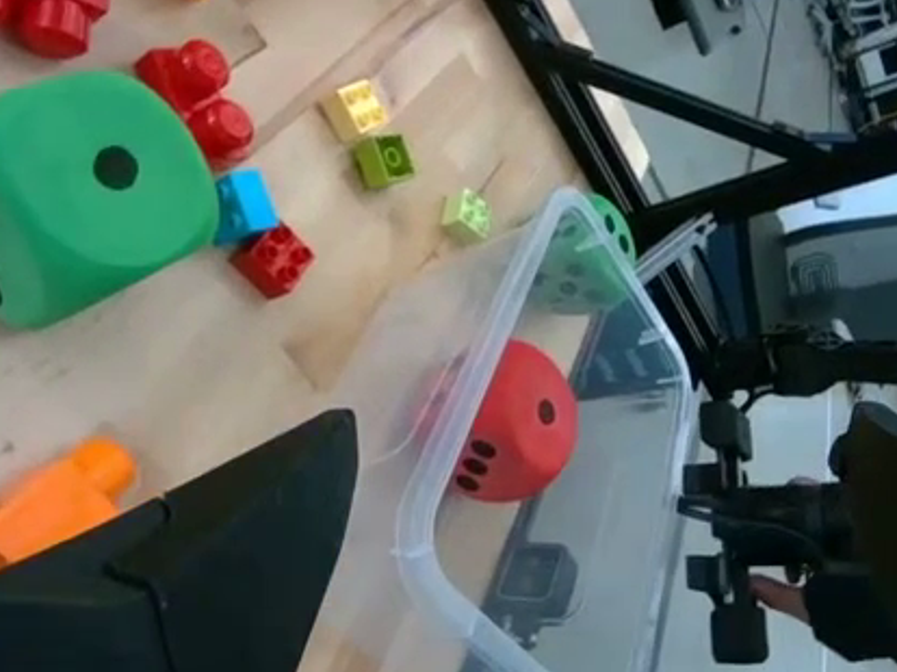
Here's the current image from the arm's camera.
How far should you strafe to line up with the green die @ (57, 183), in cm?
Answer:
For the green die @ (57, 183): 17.8 cm to the left.
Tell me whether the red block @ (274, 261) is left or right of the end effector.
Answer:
That's left.
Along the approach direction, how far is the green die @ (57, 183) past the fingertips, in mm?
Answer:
149 mm in the pointing direction.
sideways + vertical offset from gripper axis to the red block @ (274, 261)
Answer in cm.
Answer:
To line the gripper up with the red block @ (274, 261) in its own frame, it should move 15.2 cm to the left and 4.9 cm down.
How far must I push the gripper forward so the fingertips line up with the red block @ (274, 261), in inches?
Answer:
Around 10.7 in to go.
